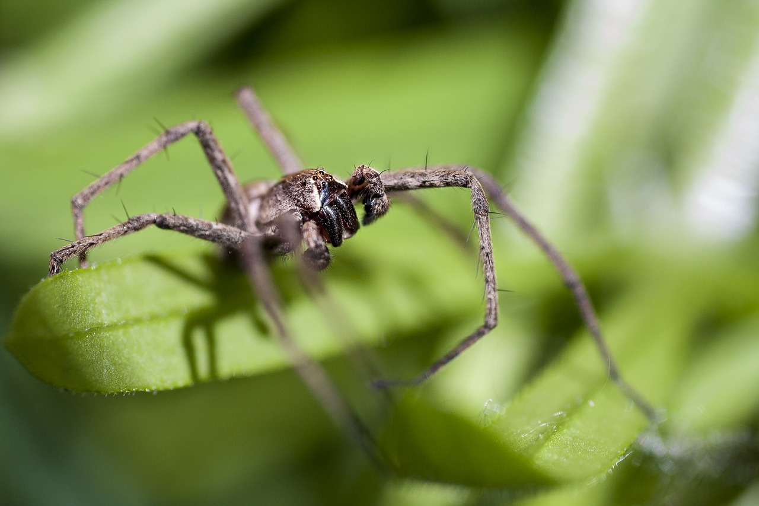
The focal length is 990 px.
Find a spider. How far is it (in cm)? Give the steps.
Pixel: (318, 229)
Endpoints: (99, 178), (591, 306)
Apparent size = √((591 - 99)² + (306 - 178)²) = 508 px
Physical size ≈ 2.6 cm
Depth = focal length × physical size / apparent size = 990 × 2.6 / 508 = 5.1 cm
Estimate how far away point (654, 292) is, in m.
0.054
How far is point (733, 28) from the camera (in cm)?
5.9
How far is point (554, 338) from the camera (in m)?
0.055
